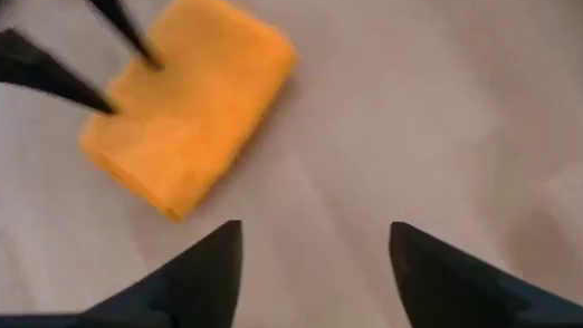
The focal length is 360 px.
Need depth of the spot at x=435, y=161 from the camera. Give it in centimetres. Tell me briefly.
Looking through the camera, the spot at x=435, y=161 is about 25.7 centimetres away.
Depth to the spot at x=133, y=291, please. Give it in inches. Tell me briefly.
The distance from the camera to the spot at x=133, y=291 is 2.4 inches.
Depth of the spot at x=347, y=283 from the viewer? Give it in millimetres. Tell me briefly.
Looking through the camera, the spot at x=347, y=283 is about 251 millimetres away.
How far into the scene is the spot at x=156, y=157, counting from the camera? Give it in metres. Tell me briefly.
The spot at x=156, y=157 sits 0.206 metres from the camera.
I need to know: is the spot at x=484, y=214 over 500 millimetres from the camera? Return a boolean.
False
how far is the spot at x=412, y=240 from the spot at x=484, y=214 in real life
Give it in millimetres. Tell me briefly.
The 3D distance between the spot at x=484, y=214 and the spot at x=412, y=240 comes to 188 millimetres.
